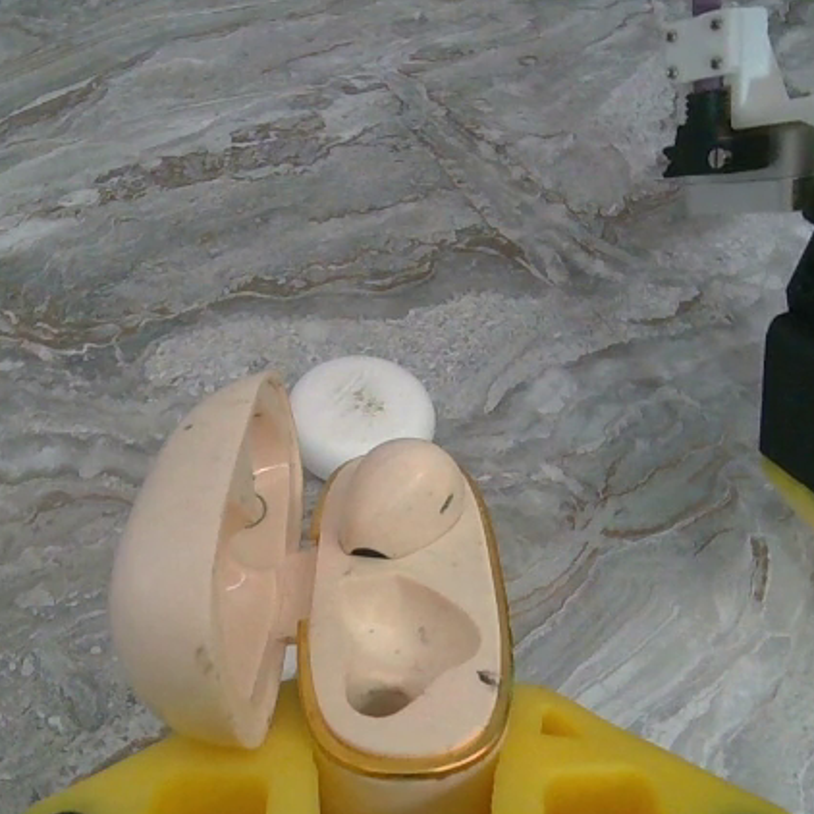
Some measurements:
The answer for where the charging case at [404, 637] is vertically in the image relative to the earbud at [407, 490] is down.
Looking at the image, the white disc is positioned relative to the lid in this vertical direction: up.
direction to move the lid to reach the charging case at [404, 637], left or right: right
The earbud is placed, relative to the lid, to the right in this shot.
Compared with the white disc, the lid is, in distance from the camera, closer.
